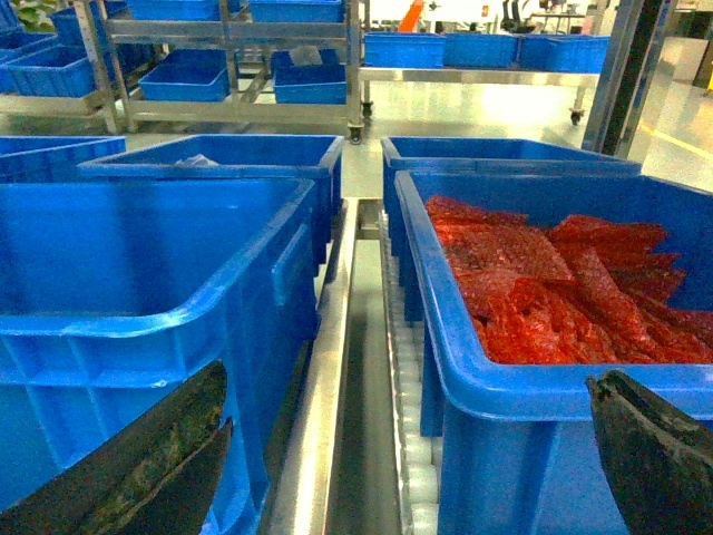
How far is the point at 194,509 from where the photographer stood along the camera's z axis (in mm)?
86

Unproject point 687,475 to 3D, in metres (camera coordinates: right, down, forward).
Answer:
(0.053, 0.033, 0.073)

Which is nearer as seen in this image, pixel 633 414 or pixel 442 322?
pixel 633 414

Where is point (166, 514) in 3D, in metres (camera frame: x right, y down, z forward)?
(-0.034, 0.041, 0.076)

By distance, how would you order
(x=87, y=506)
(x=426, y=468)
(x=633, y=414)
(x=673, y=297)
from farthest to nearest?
1. (x=673, y=297)
2. (x=426, y=468)
3. (x=633, y=414)
4. (x=87, y=506)

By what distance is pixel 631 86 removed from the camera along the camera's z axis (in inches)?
31.61

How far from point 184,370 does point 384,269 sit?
56.8 cm

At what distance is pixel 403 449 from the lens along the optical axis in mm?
361

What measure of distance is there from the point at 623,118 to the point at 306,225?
730mm

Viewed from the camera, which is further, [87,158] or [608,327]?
[87,158]

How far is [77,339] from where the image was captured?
0.585 feet

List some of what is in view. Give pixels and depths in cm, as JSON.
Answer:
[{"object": "blue crate", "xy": [534, 389], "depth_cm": 16.4}]

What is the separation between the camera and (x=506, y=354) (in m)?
0.310

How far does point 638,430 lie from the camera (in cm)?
8.4

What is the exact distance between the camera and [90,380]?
7.31 inches

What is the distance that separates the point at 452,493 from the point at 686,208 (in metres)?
0.488

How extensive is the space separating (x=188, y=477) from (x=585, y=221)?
55.8 centimetres

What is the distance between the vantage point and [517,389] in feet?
0.540
